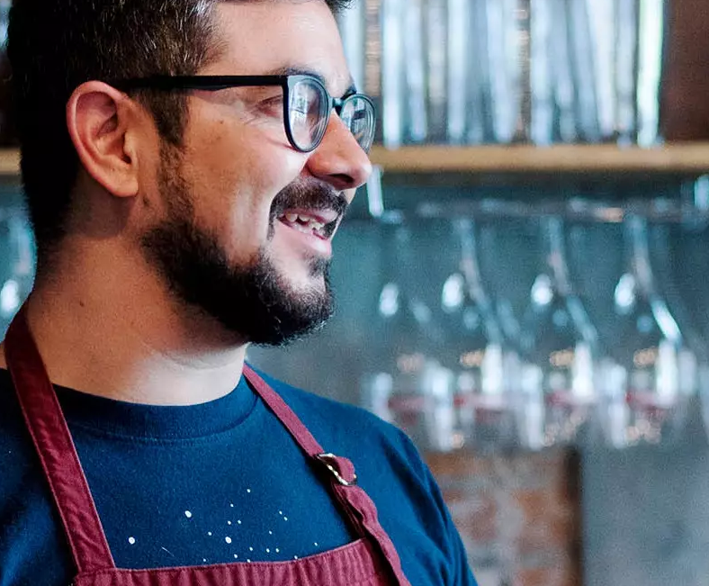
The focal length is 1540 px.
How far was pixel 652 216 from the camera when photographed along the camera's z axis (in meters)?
2.43

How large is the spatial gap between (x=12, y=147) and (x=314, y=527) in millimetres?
1096

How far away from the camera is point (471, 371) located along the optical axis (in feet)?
7.85

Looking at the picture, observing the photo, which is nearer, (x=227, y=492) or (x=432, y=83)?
(x=227, y=492)

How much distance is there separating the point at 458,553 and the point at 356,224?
1.09 metres

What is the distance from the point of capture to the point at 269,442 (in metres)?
1.46

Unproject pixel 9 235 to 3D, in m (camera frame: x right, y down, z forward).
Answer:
(-0.55, -0.09, 2.45)

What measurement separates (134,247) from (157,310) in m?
0.07

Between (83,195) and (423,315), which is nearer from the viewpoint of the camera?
(83,195)

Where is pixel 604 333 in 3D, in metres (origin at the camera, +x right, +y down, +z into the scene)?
(0.39, 0.06, 2.43)

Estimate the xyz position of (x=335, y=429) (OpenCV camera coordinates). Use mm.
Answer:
(-20, 139, 1566)

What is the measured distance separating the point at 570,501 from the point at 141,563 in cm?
164

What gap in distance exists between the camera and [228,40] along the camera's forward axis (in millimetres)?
1439

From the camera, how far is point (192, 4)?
4.75ft

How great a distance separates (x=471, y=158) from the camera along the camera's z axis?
7.41ft

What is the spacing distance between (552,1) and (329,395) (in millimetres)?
767

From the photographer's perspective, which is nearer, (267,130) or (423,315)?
(267,130)

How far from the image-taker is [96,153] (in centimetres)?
144

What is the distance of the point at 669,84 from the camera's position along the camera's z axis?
2749mm

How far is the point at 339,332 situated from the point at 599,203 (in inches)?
19.8

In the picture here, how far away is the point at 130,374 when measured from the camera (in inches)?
54.7
